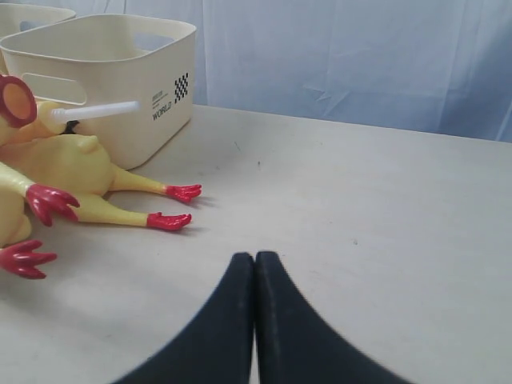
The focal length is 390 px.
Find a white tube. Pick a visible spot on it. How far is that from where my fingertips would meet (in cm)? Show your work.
Where the fingertips would meet: at (252, 279), depth ≈ 12.0 cm
White tube: at (61, 115), depth ≈ 42.4 cm
Ahead = object depth - fingertip depth = 42.4 - 12.0 = 30.4 cm
Right of the fingertips ≈ -20.6 cm
Down from the fingertips ≈ -9.5 cm
Distance = √(ahead² + right² + down²) = √(30.4² + (-20.6)² + (-9.5)²) = 37.9 cm
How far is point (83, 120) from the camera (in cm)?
44.8
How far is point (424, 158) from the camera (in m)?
0.568
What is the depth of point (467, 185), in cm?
51.2
